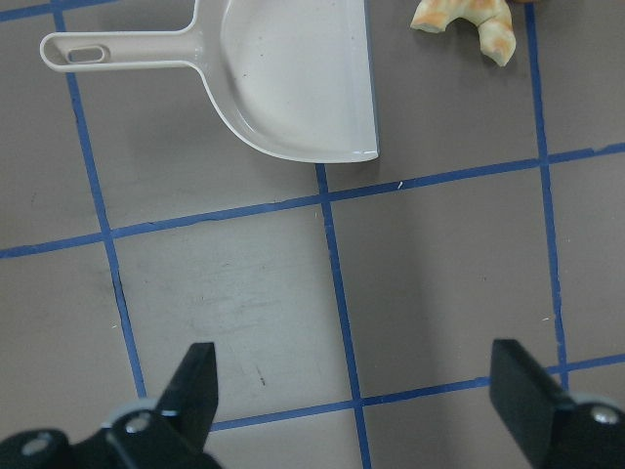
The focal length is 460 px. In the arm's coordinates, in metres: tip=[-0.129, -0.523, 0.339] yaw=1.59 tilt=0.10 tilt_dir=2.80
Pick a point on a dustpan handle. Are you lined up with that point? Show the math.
Dustpan handle: at (166, 49)
Where the gripper would land: (327, 233)
Error right in the image ≈ -0.144 m
Error up in the image ≈ 0.176 m
Image right, in the arm's axes = (cos(yaw), sin(yaw)) = (cos(1.59), sin(1.59)) = (-0.019, 1.000)
Image up, in the arm's axes = (-sin(yaw), cos(yaw)) = (-1.000, -0.019)
Move = error right × image right + error up × image up = -0.144 × (-0.019, 1.000) + 0.176 × (-1.000, -0.019) = (-0.173, -0.147) m
New position = tip + move = (-0.129, -0.523) + (-0.173, -0.147) = (-0.302, -0.670) m
Length of the move = √((-0.173)² + (-0.147)²) = 0.227 m
Lined up (within 0.02 m)? 0.227 ≥ 0.02, so no
